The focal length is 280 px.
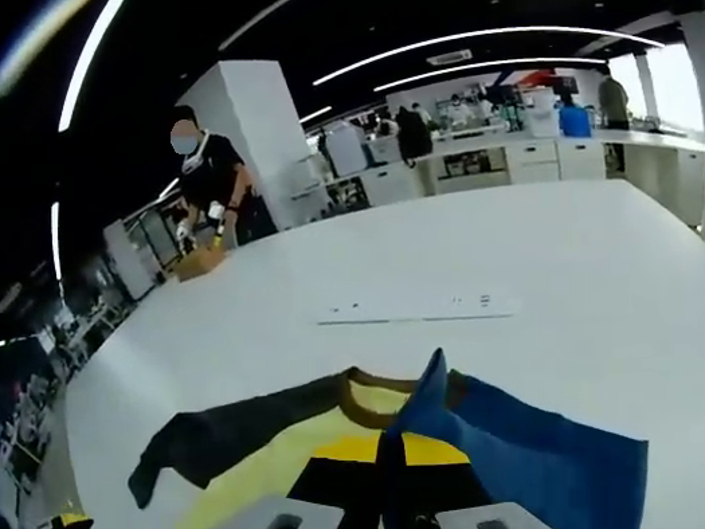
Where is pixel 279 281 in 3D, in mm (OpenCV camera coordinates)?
(-179, 39, 687)

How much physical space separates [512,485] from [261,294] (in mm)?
634

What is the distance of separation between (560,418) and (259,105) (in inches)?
132.19

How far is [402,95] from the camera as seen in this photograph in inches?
199.70

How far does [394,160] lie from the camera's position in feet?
7.095

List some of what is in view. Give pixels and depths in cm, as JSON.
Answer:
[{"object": "person", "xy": [215, 184], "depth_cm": 135.8}, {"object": "pale strip", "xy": [415, 310], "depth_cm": 38.9}, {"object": "collar", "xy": [372, 399], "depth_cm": 26.2}]

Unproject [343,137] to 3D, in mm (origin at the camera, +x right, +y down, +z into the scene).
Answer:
(-100, -1065, 2217)

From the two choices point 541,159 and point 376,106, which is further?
point 376,106

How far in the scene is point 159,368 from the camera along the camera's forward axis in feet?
1.776

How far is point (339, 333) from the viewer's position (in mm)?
410

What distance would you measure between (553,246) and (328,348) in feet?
1.304

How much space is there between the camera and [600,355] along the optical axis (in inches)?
7.47

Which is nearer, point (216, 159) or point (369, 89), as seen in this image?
point (216, 159)

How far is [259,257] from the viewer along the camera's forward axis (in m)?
0.976

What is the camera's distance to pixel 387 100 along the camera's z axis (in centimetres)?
519.7

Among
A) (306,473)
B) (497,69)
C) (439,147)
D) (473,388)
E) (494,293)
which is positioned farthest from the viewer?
(497,69)

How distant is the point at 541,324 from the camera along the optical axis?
0.266 metres

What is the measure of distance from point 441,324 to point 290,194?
2775 millimetres
